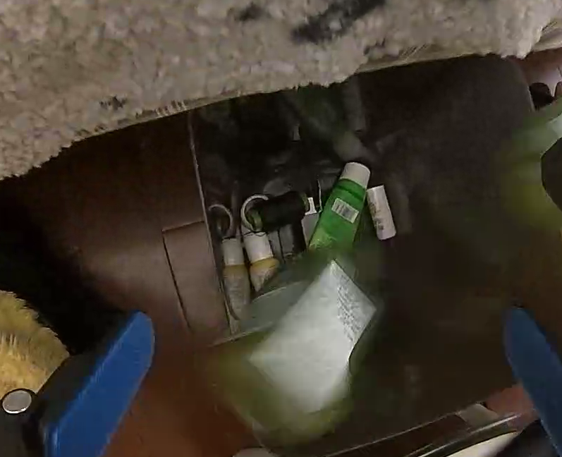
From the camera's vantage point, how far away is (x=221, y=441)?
0.441 m

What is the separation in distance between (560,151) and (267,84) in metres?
0.100

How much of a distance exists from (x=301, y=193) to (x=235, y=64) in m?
0.281

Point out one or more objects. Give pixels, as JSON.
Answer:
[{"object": "dark bin", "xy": [402, 242]}]

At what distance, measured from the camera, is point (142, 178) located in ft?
1.415

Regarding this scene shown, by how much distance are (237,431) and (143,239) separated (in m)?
0.230

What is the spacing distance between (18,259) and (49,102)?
297mm

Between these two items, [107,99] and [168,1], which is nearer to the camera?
[168,1]

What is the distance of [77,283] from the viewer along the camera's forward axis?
0.419 meters

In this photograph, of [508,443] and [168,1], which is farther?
[508,443]

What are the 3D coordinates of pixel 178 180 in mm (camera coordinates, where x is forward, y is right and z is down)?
(435, -105, -47)

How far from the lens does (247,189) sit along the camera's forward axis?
0.406 metres

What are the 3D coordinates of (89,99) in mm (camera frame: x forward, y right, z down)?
(117, -58, -37)

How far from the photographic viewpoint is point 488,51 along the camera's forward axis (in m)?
0.144

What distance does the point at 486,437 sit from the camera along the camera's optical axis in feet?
0.863

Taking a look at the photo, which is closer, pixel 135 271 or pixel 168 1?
pixel 168 1

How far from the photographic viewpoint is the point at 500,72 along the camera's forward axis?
0.237 metres

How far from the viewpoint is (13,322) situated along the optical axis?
0.247m
